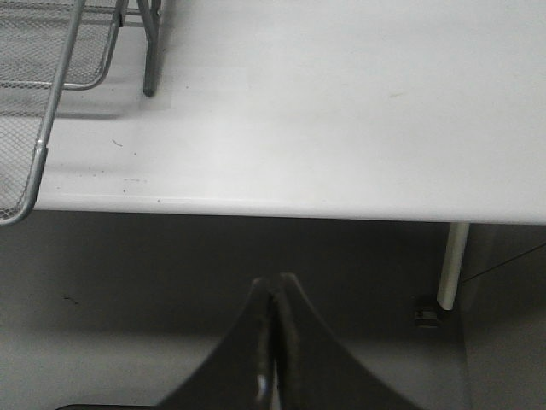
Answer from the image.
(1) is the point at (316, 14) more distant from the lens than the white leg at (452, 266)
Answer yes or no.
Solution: No.
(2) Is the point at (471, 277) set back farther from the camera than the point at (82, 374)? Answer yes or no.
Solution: No.
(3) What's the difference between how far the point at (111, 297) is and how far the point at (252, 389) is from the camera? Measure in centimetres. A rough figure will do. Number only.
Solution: 100
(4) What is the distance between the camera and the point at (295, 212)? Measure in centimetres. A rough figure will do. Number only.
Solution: 37
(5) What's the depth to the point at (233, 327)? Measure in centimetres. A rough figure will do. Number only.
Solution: 9
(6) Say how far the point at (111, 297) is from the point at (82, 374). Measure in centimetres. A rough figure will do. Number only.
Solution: 18
